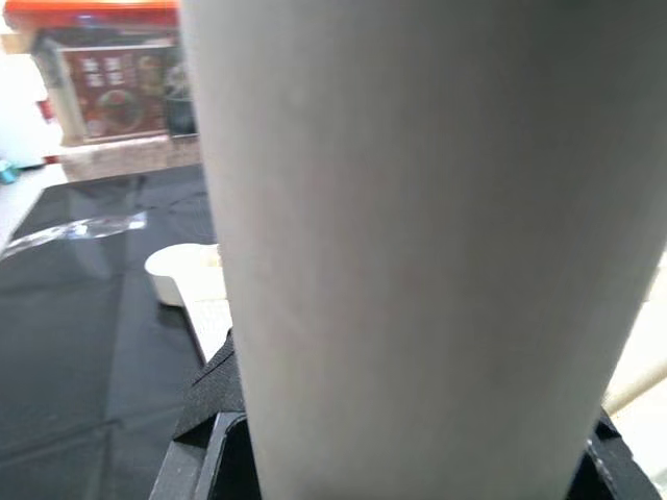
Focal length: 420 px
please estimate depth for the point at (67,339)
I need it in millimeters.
approximately 311 mm
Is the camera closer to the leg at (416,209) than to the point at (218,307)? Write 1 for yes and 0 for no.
1
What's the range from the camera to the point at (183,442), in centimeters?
approximately 6.5 cm
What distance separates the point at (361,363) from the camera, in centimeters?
approximately 4.8 cm
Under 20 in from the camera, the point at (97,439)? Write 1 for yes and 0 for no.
1
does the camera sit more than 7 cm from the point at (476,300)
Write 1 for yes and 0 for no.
0
